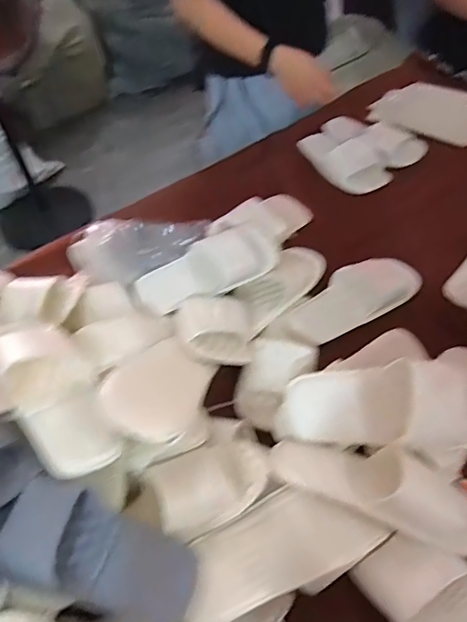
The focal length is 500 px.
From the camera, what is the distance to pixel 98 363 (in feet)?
2.044

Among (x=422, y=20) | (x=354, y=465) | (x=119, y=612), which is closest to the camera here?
(x=119, y=612)

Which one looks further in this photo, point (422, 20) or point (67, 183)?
point (67, 183)

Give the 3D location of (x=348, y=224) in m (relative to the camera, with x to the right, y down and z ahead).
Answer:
(0.188, -0.140, 0.812)

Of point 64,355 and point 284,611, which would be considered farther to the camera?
point 64,355

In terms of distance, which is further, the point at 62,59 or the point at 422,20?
the point at 62,59

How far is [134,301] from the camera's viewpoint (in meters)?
0.768

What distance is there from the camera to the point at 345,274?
80.7cm

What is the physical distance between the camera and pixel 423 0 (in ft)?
5.587

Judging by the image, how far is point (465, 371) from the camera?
0.581m

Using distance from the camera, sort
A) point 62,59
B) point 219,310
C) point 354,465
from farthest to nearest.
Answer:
point 62,59 > point 219,310 > point 354,465

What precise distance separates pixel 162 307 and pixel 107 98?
2215 mm

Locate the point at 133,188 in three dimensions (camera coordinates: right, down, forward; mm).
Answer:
(-442, -543, 2202)

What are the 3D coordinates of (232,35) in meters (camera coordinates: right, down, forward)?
(-0.003, -0.534, 0.969)

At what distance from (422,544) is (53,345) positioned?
47.7 cm

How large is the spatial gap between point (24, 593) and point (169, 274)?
0.445 m

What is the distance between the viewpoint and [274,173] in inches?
42.23

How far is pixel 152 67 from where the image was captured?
8.228 ft

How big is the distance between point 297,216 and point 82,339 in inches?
18.15

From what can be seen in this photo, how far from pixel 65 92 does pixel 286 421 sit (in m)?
2.246

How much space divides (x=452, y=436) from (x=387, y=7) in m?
1.723

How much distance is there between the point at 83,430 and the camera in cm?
55.8

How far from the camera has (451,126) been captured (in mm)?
1077
